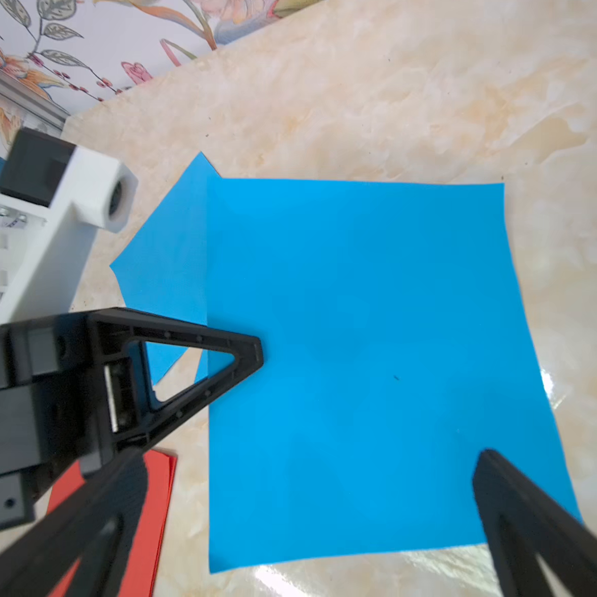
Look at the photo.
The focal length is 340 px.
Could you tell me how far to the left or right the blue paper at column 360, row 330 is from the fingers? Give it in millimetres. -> Probably 26 mm right.
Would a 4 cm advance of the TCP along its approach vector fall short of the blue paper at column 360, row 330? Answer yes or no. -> Yes
